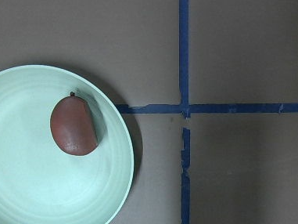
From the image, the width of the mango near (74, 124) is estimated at 4.2 cm.
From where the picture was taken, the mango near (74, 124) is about 36.5 cm away.
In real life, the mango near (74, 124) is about 6.0 cm long.
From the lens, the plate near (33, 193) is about 42.2 cm away.
